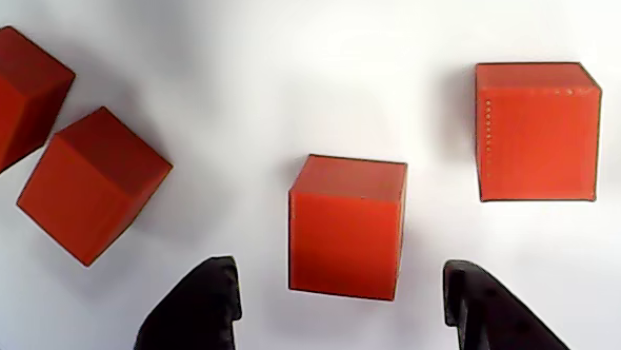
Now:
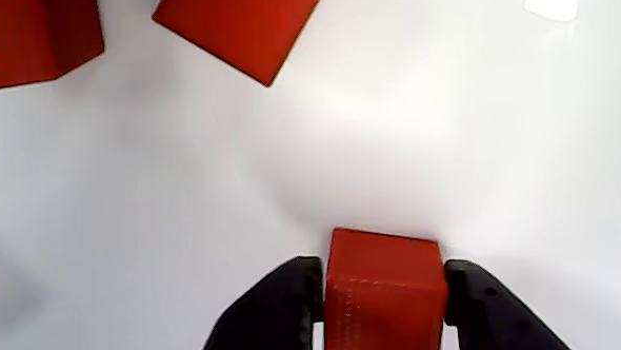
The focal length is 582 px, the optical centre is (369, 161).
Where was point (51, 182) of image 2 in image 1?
[224, 72]
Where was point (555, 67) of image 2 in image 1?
out of view
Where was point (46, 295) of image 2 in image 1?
[222, 208]
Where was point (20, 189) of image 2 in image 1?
[185, 90]
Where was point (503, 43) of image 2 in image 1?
out of view
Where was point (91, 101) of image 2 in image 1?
out of view
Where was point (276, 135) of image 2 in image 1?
out of view
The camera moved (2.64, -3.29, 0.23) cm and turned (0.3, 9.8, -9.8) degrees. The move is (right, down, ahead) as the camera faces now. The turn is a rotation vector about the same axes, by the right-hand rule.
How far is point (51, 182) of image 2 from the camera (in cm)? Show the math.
Same point in image 1: (224, 72)
Lens distortion: too large to triangulate
Estimated depth ≈ 12.1 cm
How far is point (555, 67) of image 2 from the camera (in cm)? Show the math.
Same point in image 1: out of view, so can't triangulate
Estimated depth ≈ 11.3 cm
